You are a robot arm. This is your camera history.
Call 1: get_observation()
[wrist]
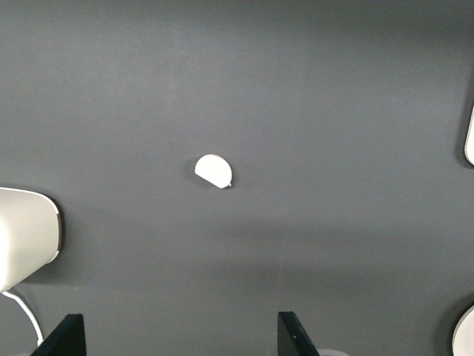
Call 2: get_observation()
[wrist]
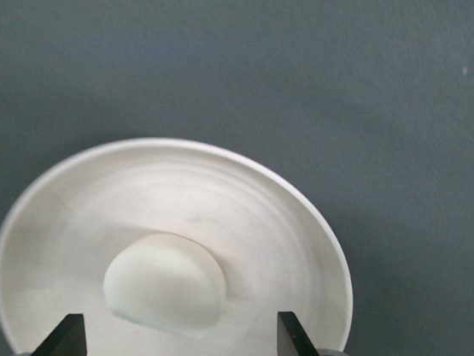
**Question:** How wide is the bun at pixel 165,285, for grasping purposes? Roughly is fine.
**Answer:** 7 centimeters

